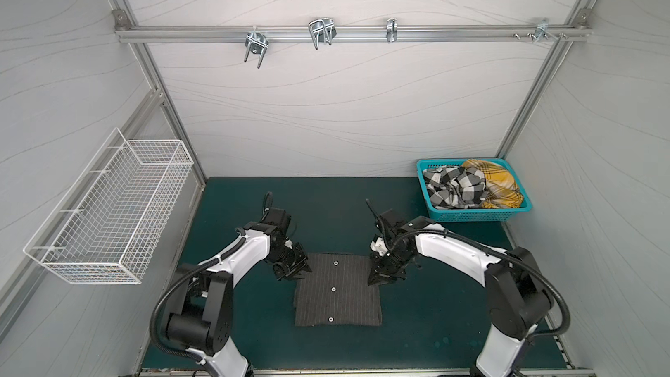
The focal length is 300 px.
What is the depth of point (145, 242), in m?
0.62
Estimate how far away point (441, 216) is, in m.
1.07
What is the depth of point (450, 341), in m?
0.84
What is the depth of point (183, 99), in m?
1.00
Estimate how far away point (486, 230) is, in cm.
108.9
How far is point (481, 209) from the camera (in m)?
1.08
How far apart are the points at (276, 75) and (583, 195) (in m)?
0.94
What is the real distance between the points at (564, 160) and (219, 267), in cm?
97.3
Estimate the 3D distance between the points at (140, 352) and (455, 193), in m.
1.12
